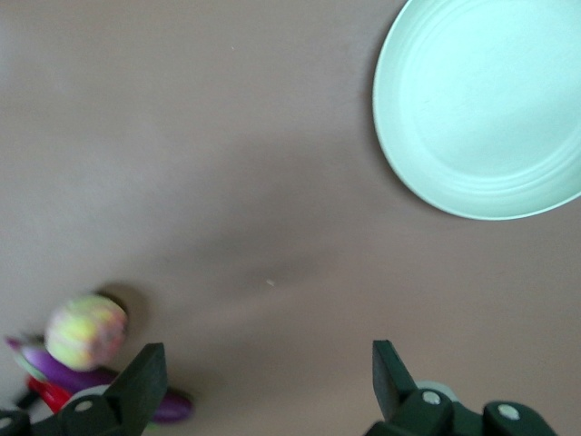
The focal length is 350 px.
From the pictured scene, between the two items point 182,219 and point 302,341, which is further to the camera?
point 302,341

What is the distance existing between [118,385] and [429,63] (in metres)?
0.329

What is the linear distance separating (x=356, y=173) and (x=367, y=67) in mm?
97

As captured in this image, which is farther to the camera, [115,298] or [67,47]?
[115,298]

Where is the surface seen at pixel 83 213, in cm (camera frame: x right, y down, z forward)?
(-23.5, -0.6, 39.3)

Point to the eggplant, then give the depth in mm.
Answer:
[101,381], 429 mm

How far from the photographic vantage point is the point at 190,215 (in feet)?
1.246

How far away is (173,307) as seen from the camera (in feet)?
1.362

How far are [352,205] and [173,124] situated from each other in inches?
7.82

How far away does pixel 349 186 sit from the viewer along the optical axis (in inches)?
13.85

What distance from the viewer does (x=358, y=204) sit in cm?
35.6

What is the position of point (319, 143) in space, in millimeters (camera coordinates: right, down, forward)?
(26, -74, 344)

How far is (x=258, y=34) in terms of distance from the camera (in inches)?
12.68

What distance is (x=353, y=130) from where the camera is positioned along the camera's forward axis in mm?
336

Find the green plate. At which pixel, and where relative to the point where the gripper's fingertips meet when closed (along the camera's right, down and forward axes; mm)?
(481, 109), offset (182, -160, 153)

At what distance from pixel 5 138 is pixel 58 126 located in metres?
0.065

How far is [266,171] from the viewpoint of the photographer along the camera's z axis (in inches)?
14.05

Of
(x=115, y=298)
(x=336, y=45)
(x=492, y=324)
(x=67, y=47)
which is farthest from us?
(x=115, y=298)

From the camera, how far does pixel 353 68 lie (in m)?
0.321

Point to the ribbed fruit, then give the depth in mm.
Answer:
(87,331), 366 mm
